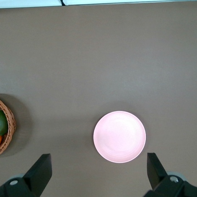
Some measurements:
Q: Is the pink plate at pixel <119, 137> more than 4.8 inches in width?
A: Yes
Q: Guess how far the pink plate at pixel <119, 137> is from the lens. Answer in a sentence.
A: The z-distance from the camera to the pink plate at pixel <119, 137> is 0.626 meters.
